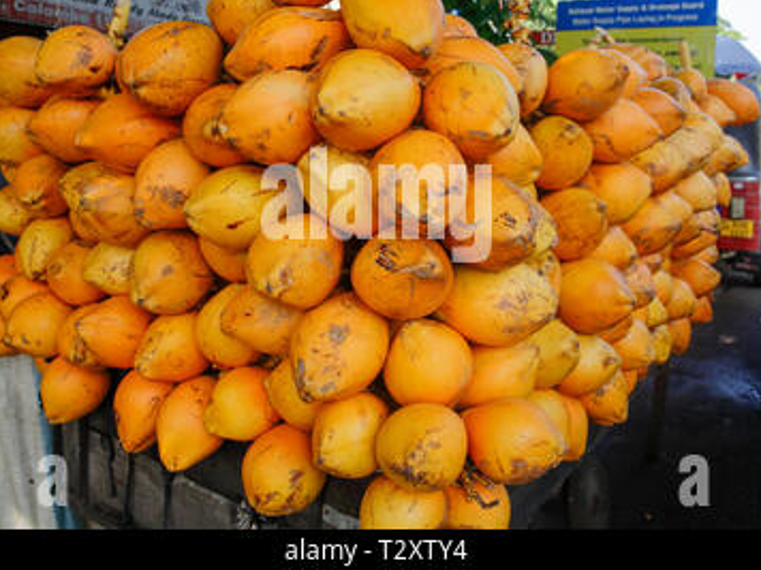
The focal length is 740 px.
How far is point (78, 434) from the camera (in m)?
1.82
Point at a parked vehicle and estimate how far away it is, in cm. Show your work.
Position in the image: (755, 173)
Endpoints: (738, 41), (755, 285)
Size in the image = √((755 − 738)² + (285 − 41)²) = 245 px
Actual size ≈ 160.5 cm
Distance = focal length × actual size / size in the image = 740 × 160.5 / 245 = 484.8 cm
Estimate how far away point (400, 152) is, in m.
1.26
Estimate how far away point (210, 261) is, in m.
1.54
